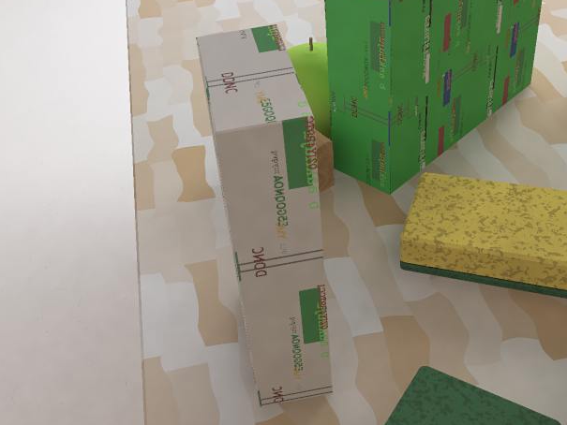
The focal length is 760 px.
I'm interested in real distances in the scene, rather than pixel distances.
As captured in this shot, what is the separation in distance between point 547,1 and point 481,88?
0.804 feet

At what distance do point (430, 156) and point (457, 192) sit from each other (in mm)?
76

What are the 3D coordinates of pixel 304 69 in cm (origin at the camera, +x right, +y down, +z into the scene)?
(1.5, -10.6, 56.1)

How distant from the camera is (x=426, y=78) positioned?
0.52 metres

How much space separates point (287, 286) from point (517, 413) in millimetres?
126

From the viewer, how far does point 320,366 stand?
40.5cm

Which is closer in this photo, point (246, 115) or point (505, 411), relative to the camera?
point (246, 115)

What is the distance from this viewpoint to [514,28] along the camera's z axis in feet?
1.93

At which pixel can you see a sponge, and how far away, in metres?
[500, 235], 0.468 metres

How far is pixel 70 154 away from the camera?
172.7 centimetres

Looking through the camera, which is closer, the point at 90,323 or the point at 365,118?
the point at 365,118

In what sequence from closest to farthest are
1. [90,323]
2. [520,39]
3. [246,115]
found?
1. [246,115]
2. [520,39]
3. [90,323]

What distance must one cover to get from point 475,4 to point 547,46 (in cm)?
20.1

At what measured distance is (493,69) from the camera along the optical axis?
0.59 metres

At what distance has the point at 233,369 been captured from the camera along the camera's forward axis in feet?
1.45

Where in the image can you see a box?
[270,208]

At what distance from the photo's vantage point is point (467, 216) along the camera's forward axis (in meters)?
0.48

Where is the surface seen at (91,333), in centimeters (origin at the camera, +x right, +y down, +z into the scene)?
(-33.0, 20.8, 129.3)

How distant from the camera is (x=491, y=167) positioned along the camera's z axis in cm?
56.8
